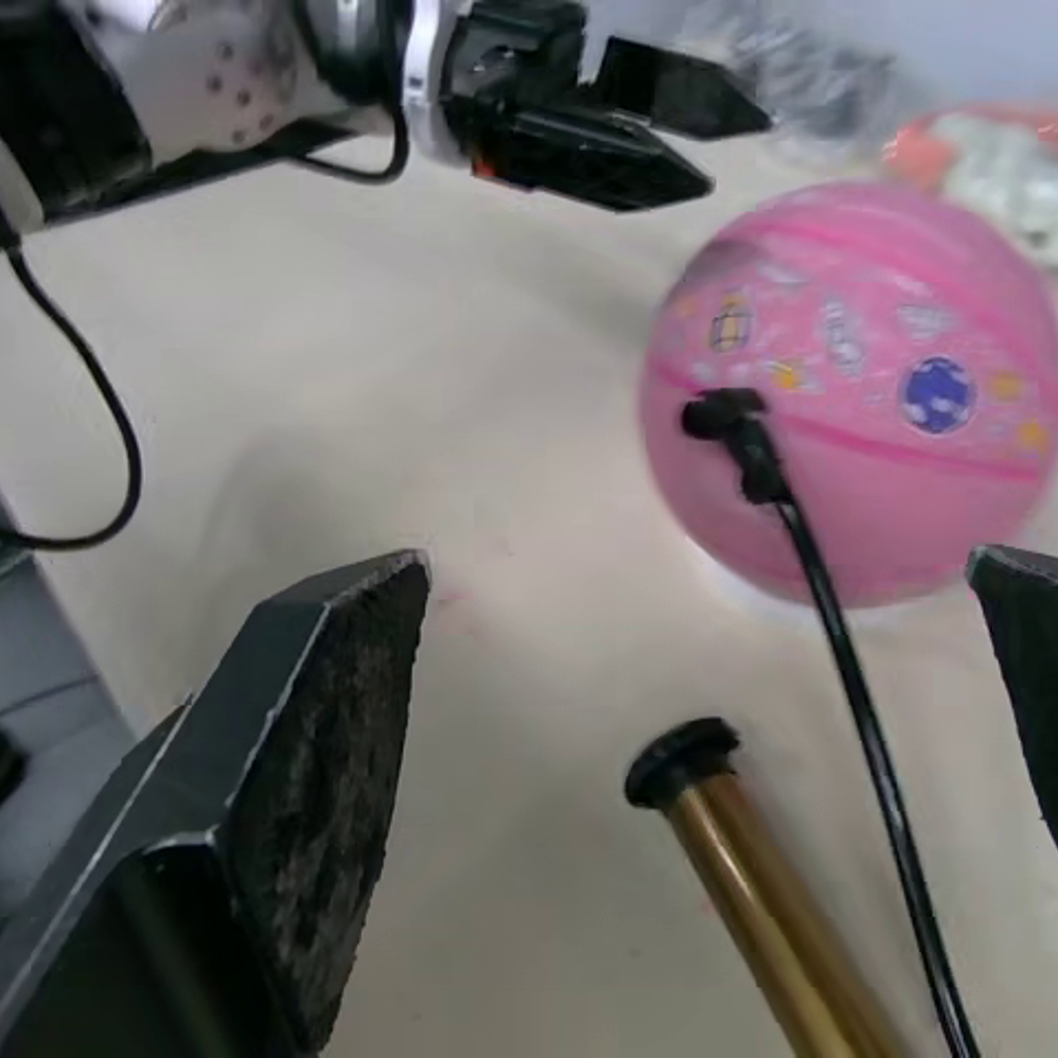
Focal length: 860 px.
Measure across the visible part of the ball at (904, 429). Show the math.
Physical size ≈ 15.4 cm
Endpoints: (686, 270), (1026, 518)
Size in pixels = √((1026 - 686)² + (518 - 270)²) = 421 px
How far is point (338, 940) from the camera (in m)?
0.070
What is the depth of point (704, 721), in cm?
30.2
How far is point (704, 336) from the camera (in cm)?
30.6
